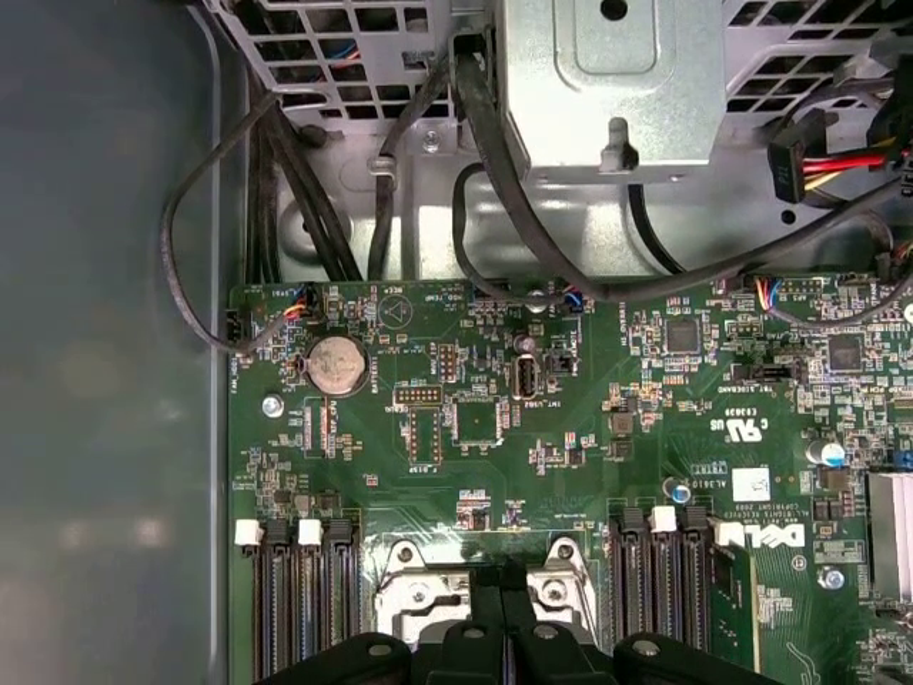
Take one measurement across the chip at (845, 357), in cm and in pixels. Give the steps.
Real size ≈ 1.3 cm
Endpoints: (845, 336), (845, 371)
Size in pixels = 371 − 336 = 35 px
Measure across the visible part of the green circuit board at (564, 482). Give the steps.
Real size ≈ 22.5 cm
Endpoints: (230, 481), (864, 484)
Size in pixels = √((864 − 230)² + (484 − 481)²) = 634 px
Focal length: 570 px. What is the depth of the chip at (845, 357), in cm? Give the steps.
Depth = focal length × real size / size in pixels = 570 × 1.3 / 35 = 21.2 cm
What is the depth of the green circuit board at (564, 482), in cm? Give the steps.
Depth = focal length × real size / size in pixels = 570 × 22.5 / 634 = 20.2 cm
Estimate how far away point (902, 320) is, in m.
0.20
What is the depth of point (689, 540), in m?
0.19
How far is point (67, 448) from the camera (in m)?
0.12
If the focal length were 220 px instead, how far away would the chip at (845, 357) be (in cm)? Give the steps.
Depth = focal length × real size / size in pixels = 220 × 1.3 / 35 = 8.2 cm
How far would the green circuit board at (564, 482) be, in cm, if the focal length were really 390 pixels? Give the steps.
Depth = focal length × real size / size in pixels = 390 × 22.5 / 634 = 13.8 cm
